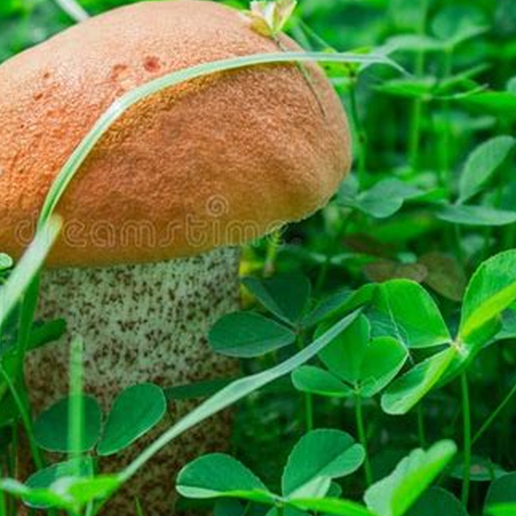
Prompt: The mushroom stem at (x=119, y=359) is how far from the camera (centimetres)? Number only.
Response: 32.7

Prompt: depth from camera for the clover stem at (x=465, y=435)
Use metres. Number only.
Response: 0.296

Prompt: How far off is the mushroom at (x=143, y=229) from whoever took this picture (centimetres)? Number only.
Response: 29.5

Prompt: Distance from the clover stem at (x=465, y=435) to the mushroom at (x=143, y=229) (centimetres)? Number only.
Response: 6.9

